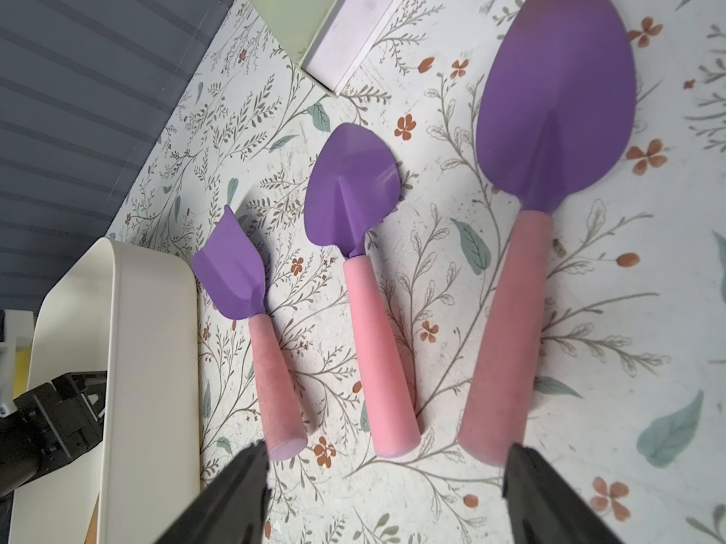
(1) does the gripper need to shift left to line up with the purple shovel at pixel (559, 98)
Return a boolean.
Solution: False
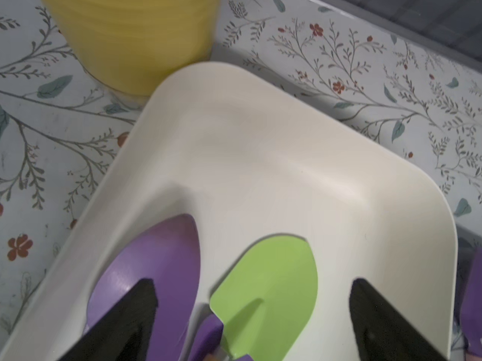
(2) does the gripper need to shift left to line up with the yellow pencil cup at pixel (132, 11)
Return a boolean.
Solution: True
